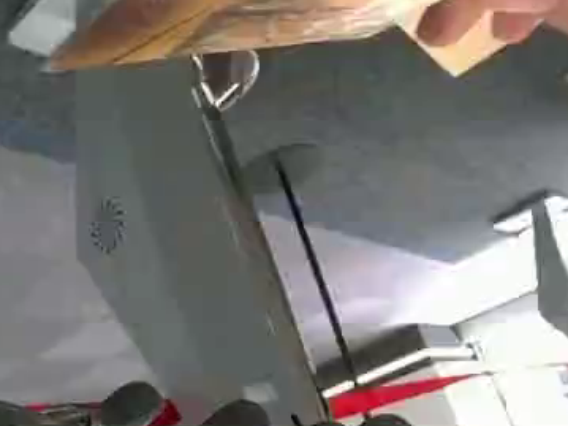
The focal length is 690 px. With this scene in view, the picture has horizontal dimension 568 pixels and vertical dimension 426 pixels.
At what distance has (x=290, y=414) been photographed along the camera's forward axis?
1050 mm

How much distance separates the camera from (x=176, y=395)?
3.402ft

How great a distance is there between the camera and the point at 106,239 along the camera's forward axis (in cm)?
116.7

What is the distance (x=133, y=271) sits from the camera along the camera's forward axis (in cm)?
112.1

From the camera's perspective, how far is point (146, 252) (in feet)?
3.631
